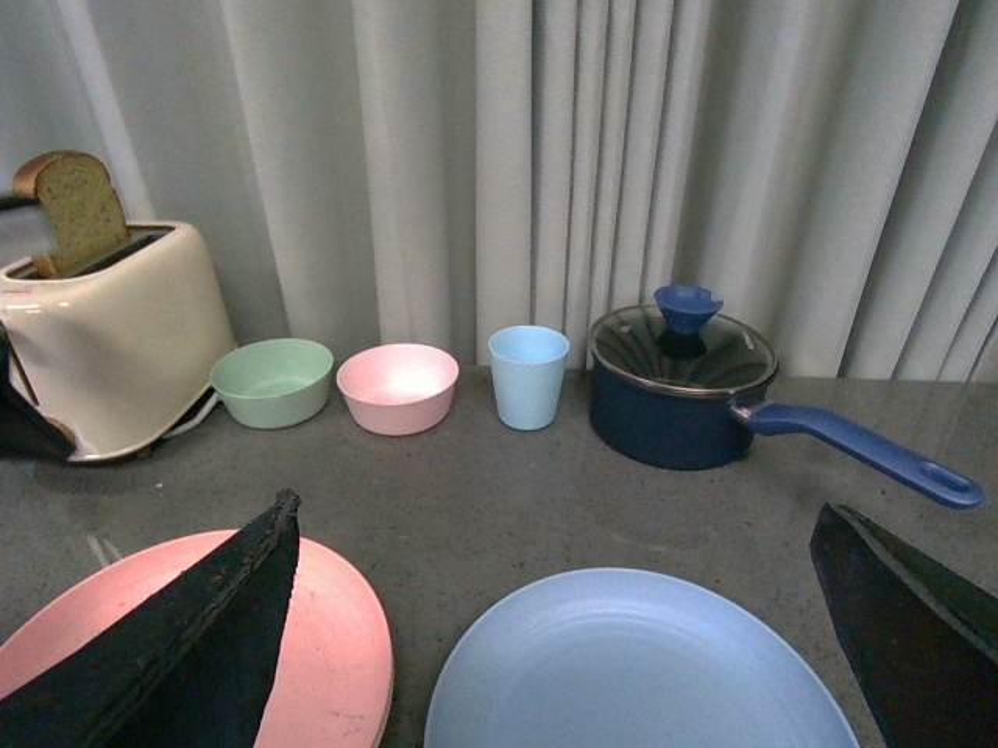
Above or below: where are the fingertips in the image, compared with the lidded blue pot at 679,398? The fingertips appear below the lidded blue pot at 679,398 in the image.
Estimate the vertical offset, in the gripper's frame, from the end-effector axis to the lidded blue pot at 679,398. In the end effector's frame, the vertical correction needed to align with the lidded blue pot at 679,398 is 0.199 m down.
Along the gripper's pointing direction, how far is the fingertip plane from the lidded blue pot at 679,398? The fingertips would draw even with the lidded blue pot at 679,398 after a forward move of 0.362 m.
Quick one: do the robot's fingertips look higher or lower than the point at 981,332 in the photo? In the photo, the robot's fingertips appear lower than the point at 981,332.
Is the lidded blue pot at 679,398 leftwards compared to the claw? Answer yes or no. No
